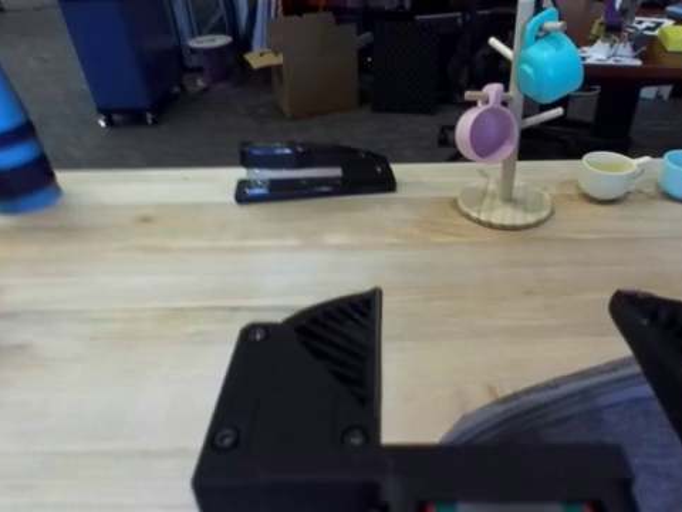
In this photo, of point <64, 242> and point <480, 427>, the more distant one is point <64, 242>.
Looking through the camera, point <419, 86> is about 3.039 m away.
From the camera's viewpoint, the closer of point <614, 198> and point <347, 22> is point <614, 198>.
